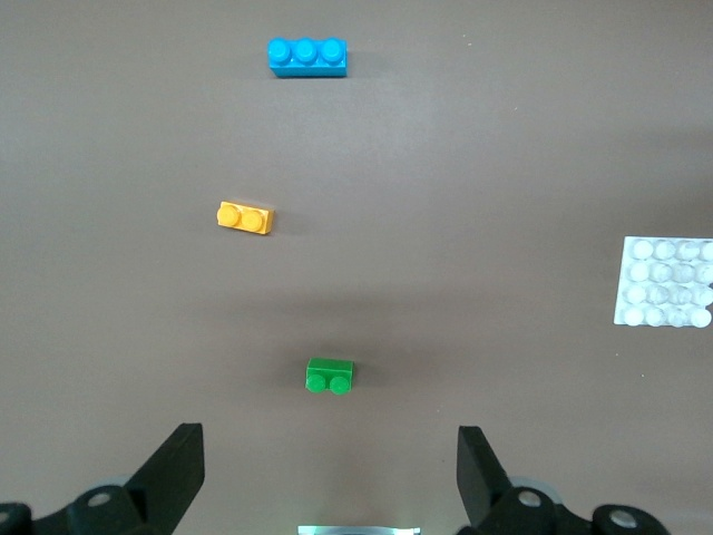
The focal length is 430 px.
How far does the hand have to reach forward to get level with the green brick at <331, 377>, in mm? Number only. 417
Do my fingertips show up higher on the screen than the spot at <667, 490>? yes
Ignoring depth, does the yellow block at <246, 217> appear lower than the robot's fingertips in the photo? no
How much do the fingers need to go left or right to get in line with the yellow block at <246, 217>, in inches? 5.3 to the left
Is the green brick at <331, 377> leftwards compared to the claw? yes
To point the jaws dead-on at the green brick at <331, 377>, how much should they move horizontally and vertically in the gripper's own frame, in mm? 29 to the left; 118 down
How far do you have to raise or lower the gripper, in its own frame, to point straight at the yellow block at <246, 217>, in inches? 3.8 up
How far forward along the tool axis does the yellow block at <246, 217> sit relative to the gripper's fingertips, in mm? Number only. 393
